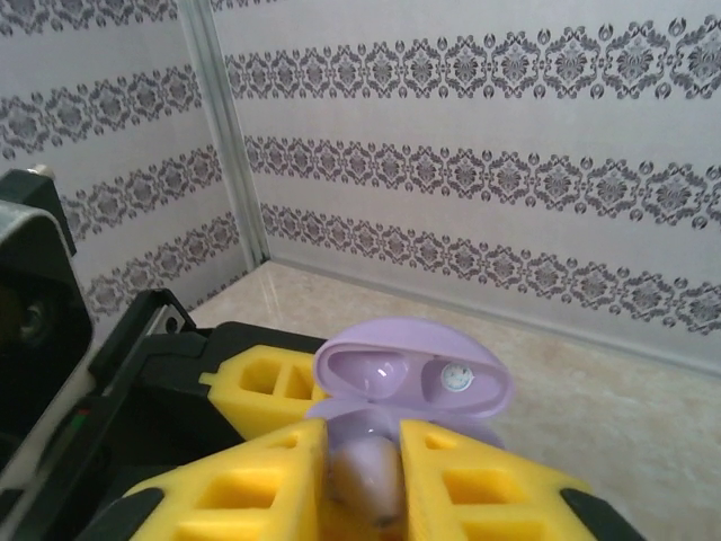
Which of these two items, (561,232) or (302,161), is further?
(302,161)

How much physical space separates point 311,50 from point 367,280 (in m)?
0.384

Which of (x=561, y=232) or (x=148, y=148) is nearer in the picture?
(x=561, y=232)

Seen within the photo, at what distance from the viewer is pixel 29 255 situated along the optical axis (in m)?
0.086

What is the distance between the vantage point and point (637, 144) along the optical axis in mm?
473

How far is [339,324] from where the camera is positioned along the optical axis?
2.253 feet

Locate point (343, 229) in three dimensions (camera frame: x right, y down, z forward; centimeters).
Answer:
(-3.1, -8.1, 78.7)

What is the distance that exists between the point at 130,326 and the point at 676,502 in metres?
0.481

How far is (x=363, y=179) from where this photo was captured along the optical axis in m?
0.711

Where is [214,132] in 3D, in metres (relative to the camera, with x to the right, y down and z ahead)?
(-0.265, -0.259, 0.801)

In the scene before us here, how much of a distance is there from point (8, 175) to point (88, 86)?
0.664m

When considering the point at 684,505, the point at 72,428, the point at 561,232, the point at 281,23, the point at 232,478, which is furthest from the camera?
the point at 281,23

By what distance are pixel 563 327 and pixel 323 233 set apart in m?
0.434

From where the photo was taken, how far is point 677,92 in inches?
17.06

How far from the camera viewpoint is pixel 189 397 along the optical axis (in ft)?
0.371

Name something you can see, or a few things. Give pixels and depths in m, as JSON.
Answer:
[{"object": "purple earbud", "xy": [366, 473], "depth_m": 0.082}]

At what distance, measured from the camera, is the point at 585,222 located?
0.544 meters

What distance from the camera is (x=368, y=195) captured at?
718 mm
